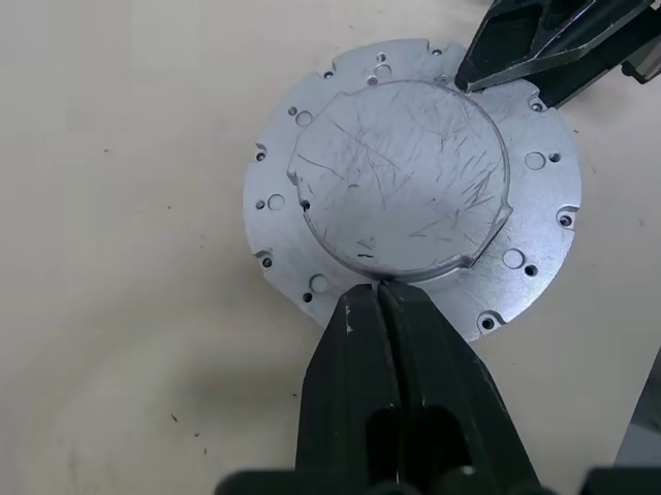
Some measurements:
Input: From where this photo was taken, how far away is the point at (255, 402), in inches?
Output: 4.7
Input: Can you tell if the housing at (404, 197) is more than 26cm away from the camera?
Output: No.
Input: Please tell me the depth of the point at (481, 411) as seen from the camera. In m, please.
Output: 0.060
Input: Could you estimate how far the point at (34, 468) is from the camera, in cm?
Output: 10.7
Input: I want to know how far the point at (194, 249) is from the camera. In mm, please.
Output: 138
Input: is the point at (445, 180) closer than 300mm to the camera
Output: Yes.
